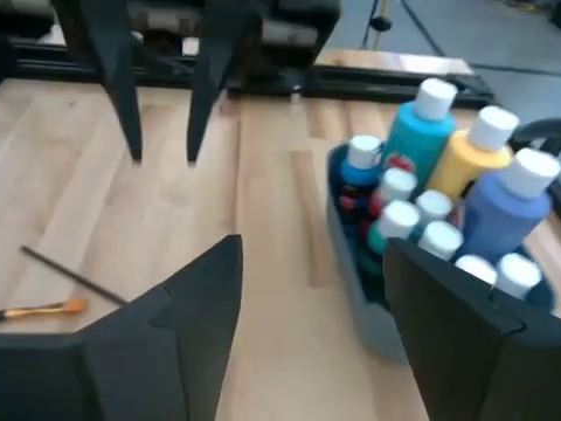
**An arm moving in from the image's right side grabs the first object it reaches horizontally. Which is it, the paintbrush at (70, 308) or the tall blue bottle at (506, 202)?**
The tall blue bottle.

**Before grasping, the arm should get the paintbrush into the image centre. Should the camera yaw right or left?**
Left.

